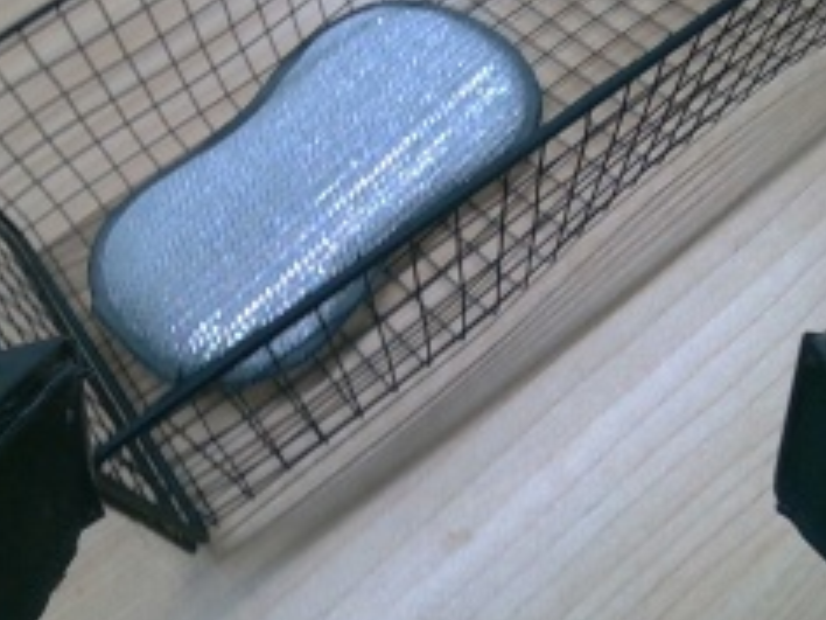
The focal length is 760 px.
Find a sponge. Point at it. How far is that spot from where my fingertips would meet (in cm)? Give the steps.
Where the fingertips would meet: at (419, 365), depth ≈ 11.2 cm
Sponge: at (320, 190), depth ≈ 24.9 cm
Ahead = object depth - fingertip depth = 24.9 - 11.2 = 13.7 cm
Right of the fingertips ≈ -1.9 cm
Down from the fingertips ≈ -4.9 cm
Total distance = √(ahead² + right² + down²) = √(13.7² + (-1.9)² + (-4.9)²) = 14.7 cm
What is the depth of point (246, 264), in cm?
23.9
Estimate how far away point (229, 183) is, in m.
0.26
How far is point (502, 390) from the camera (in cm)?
22.8
